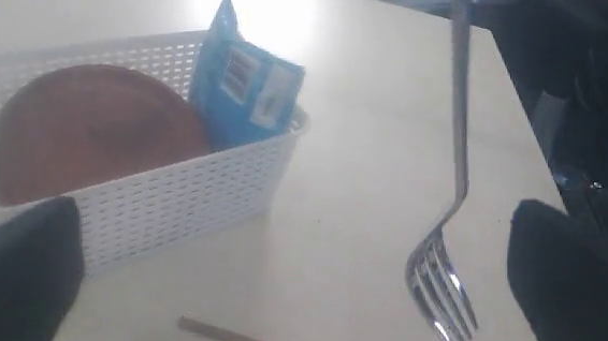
- Suppose two grippers wait at opposite side edges of the image. Which one, right or left, has the longer reach to the white lattice basket located at (138, 213)?
[1] left
[2] right
- [2] right
- Which side should I shove the white lattice basket located at (138, 213) from, right or left, so it slides out of the frame across the more distant side edge?
[1] left
[2] right
- [1] left
